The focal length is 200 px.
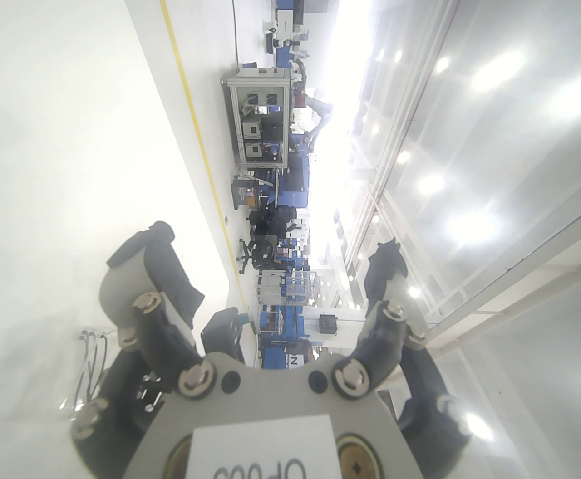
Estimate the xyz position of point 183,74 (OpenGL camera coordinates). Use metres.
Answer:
(-0.779, 1.323, -1.642)

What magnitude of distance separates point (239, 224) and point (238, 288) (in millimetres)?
1234

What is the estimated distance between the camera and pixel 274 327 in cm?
551.5

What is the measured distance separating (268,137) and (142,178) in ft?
10.052

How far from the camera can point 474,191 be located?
11.146 ft

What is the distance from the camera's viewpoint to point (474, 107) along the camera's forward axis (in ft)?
11.085

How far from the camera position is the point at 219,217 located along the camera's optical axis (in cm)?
274.2

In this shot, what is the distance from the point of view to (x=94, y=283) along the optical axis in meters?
0.280

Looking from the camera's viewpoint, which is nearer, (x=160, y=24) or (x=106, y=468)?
(x=106, y=468)

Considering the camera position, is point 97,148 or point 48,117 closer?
point 48,117

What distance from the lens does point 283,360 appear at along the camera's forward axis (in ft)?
17.679

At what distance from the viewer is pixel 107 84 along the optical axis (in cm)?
29.5

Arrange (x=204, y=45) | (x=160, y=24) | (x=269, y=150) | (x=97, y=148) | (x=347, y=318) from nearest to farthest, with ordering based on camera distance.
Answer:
(x=97, y=148), (x=160, y=24), (x=204, y=45), (x=269, y=150), (x=347, y=318)

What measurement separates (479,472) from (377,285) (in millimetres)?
6085

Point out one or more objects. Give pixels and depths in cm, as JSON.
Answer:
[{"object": "metal rack", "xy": [258, 122], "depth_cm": 290.8}]

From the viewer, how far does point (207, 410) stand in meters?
0.063

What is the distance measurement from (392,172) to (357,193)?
1228mm

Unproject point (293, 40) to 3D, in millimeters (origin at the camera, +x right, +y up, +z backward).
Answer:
(376, 5094, -5229)
